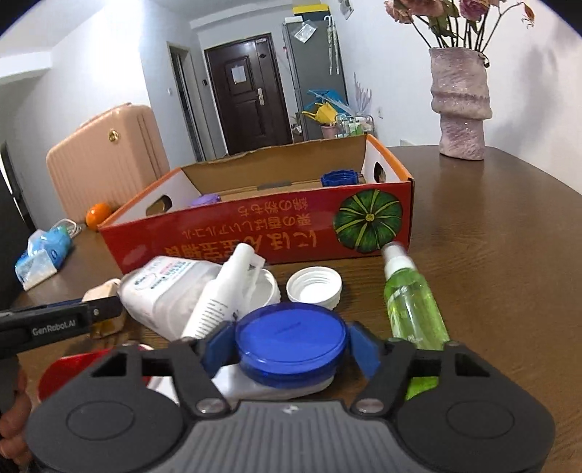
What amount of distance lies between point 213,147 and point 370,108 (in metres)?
2.875

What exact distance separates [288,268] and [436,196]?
234 mm

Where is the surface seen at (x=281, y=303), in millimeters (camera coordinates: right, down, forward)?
(-6, 22, 144)

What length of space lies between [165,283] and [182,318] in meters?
0.033

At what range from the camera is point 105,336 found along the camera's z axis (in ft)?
0.672

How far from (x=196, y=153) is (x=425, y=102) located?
318.5 centimetres

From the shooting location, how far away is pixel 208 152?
3.752 m

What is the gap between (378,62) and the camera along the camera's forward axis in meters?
1.308

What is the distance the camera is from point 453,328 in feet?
0.519

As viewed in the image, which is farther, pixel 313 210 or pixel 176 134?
pixel 176 134

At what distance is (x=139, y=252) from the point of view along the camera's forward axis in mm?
262

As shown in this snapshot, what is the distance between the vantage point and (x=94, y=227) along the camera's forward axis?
46.5 cm

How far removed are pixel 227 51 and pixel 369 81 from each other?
10.960 ft

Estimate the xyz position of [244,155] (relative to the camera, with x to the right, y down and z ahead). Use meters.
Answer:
(-0.076, -0.173, 0.411)

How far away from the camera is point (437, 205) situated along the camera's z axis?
11.92 inches

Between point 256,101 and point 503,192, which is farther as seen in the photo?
point 256,101

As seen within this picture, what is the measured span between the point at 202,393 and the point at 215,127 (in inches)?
188.93

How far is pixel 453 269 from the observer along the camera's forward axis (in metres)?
0.205

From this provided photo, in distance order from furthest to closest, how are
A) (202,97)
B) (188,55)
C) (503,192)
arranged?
1. (202,97)
2. (188,55)
3. (503,192)

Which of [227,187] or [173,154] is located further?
[173,154]

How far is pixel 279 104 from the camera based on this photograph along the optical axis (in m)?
4.068

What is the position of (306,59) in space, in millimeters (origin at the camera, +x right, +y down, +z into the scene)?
(156, -2165, 2286)

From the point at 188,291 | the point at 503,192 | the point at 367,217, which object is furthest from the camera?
the point at 503,192
